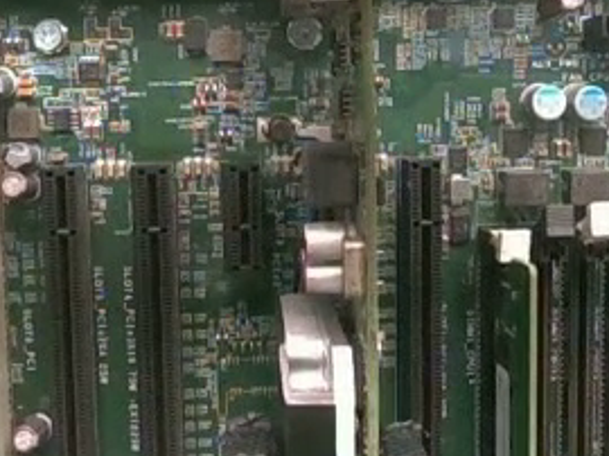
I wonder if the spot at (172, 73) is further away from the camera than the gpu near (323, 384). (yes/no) yes
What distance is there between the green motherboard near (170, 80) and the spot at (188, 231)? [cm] 3.5 centimeters
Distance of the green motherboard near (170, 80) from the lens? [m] 0.204 meters
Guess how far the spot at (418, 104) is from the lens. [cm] 20.8 centimeters
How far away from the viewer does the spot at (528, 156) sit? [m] 0.212 meters
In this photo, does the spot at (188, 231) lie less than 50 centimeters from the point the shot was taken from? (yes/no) yes
